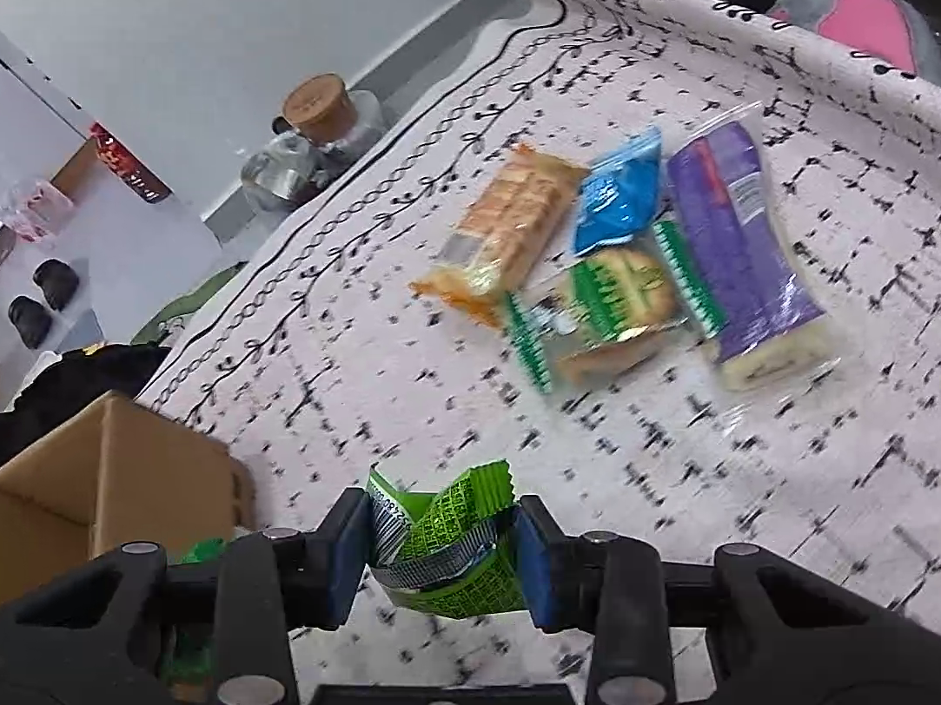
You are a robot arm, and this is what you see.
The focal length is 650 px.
Question: If the centre marker had to be moved to sit on the purple packet at 743,252, should the marker go left or right?
Options: left | right
Answer: right

Question: If the box at 104,482 were nudged away from the picture's centre line, which way would it travel, right or left?
Options: right | left
Answer: left

Question: To group a napkin with the blue packet at 621,200, which side of the photo, left or right, should it be placed on?
Options: left | right
Answer: right

Question: If someone at the camera is told to take the rightmost of the two, which do they pick, the orange cracker pack at 513,230 or the purple packet at 743,252?
Options: the orange cracker pack | the purple packet
Answer: the purple packet

